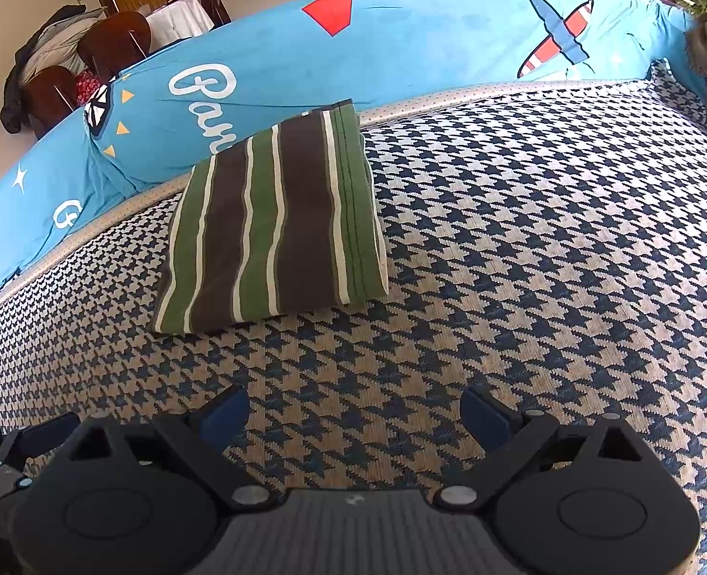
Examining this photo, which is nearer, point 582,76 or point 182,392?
point 182,392

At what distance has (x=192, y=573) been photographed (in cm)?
3.4

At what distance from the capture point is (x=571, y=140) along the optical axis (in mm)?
290

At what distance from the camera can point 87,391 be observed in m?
0.25

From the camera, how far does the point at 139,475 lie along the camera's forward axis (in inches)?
2.07

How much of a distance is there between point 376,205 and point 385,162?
0.06m

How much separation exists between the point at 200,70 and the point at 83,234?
29.2cm

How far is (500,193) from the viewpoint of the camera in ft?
0.89

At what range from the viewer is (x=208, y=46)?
13.12 inches

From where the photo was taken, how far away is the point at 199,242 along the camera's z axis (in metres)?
0.28

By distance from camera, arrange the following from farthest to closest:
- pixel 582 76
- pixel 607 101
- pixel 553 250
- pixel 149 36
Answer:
1. pixel 149 36
2. pixel 582 76
3. pixel 607 101
4. pixel 553 250

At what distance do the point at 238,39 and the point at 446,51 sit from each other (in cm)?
25.3

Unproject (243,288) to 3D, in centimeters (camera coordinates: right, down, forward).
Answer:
(-7.7, 0.0, 24.0)

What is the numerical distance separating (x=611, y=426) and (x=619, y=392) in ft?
0.40

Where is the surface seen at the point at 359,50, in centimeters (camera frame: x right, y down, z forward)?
(0.8, -28.5, 35.5)

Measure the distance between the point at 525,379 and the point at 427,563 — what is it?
166 millimetres

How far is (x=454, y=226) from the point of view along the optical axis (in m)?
0.26

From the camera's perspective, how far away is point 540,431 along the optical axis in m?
0.07

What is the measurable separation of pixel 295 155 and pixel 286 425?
0.21m

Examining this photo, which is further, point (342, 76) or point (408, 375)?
point (342, 76)

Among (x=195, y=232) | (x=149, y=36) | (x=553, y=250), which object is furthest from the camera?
(x=149, y=36)

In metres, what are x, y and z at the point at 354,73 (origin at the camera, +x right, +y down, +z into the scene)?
(0.001, -0.258, 0.370)

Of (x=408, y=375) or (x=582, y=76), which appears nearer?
(x=408, y=375)
